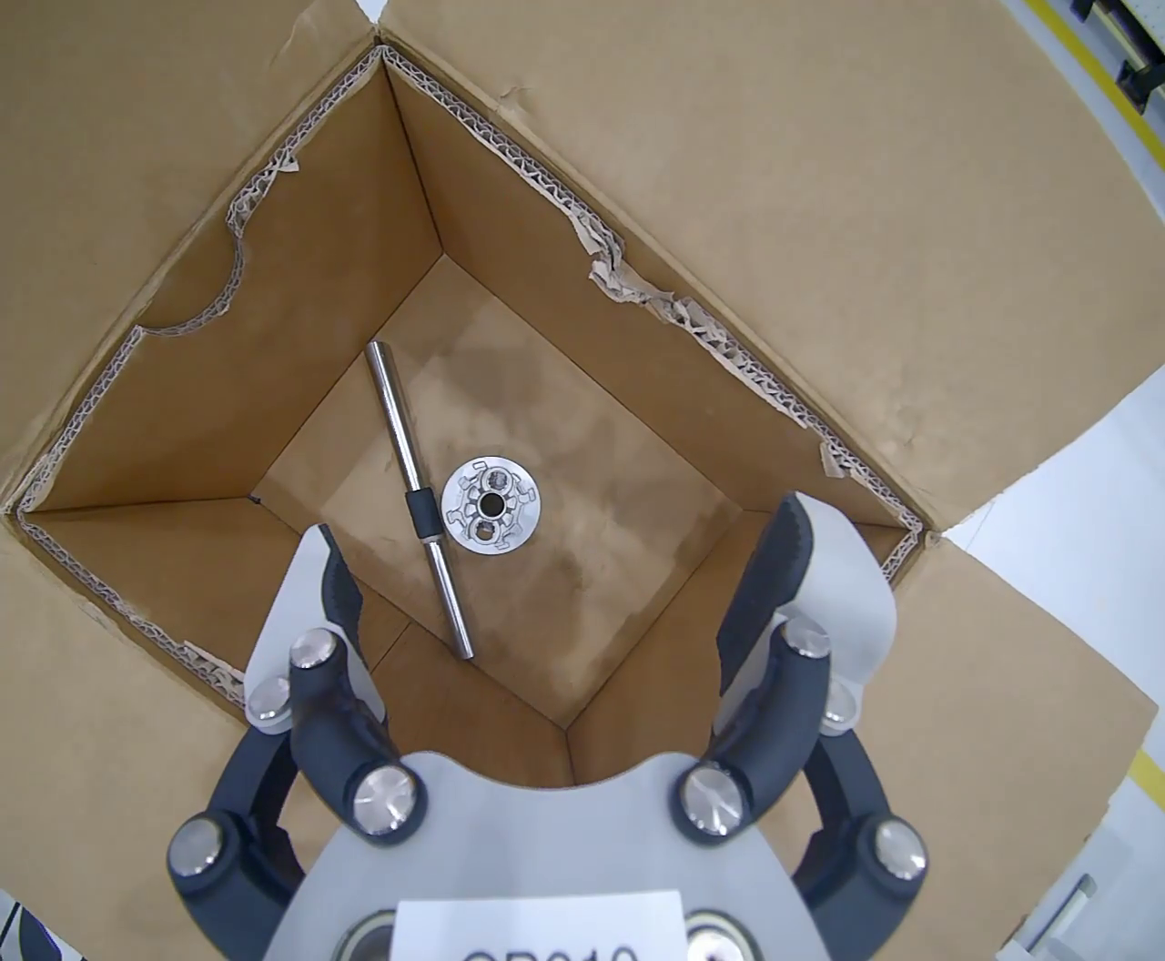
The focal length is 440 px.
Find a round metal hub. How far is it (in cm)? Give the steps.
Position in the image: (491, 505)
Edges: (441, 505), (540, 505)
Size in the image = 540 - 441 = 99 px
True size: about 6.0 cm
Depth = focal length * true size / size in the image = 440 * 6.0 / 99 = 26.7 cm
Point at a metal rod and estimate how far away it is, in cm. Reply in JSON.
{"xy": [378, 355], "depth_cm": 29.8}
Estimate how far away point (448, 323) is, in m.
0.311
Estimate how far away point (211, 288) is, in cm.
17.2
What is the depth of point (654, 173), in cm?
14.4
